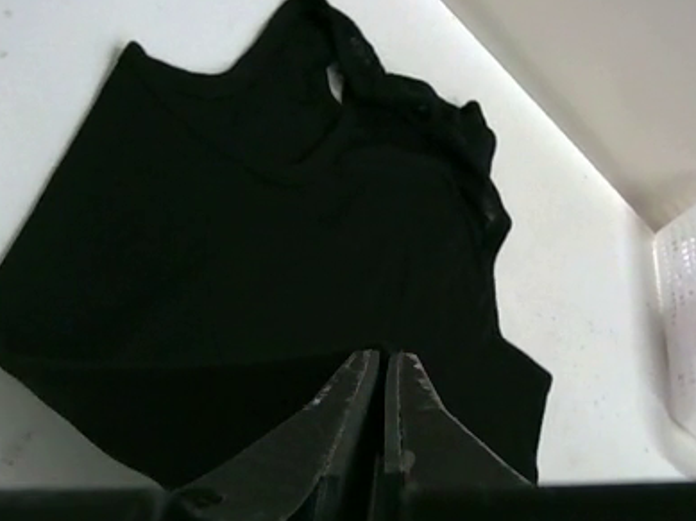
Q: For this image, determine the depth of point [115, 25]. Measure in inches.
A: It's roughly 15.8 in from the lens.
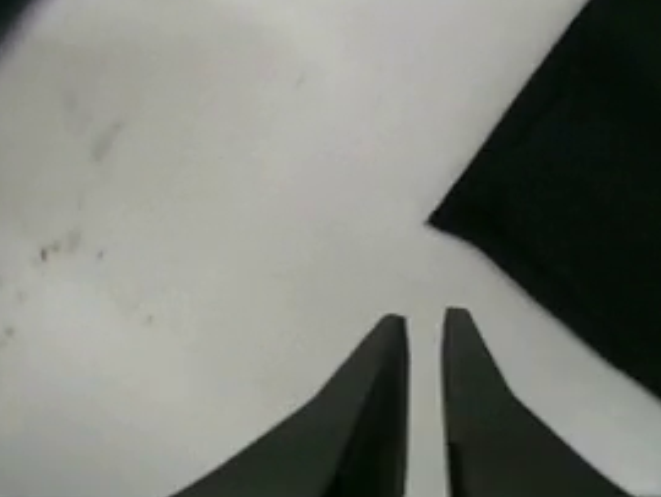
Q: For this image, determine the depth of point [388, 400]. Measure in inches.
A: It's roughly 4.4 in from the lens.
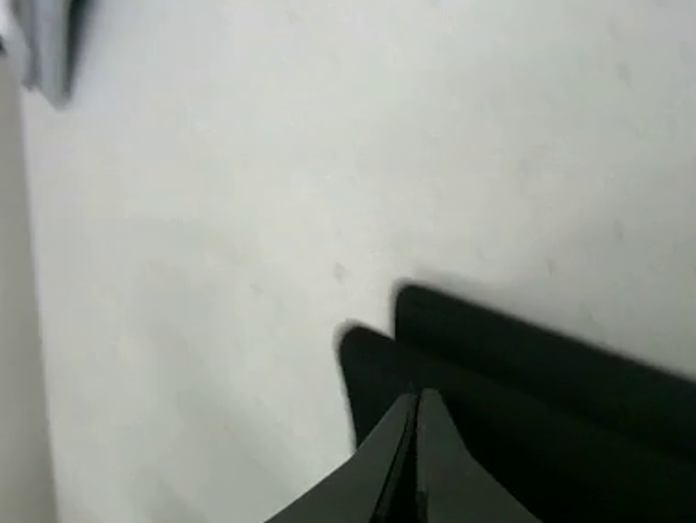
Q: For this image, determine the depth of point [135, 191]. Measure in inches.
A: It's roughly 14.4 in from the lens.
